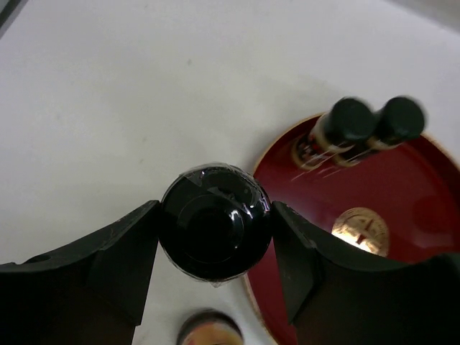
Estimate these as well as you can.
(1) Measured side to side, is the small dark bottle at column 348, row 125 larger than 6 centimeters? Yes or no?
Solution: No.
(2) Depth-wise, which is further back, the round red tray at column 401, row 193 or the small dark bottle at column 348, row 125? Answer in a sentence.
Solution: Comparing the small dark bottle at column 348, row 125 and the round red tray at column 401, row 193, the more distant object is the round red tray.
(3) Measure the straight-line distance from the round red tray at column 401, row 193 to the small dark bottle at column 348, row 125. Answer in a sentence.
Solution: distance from the round red tray at column 401, row 193 to the small dark bottle at column 348, row 125 is roughly 17 centimeters
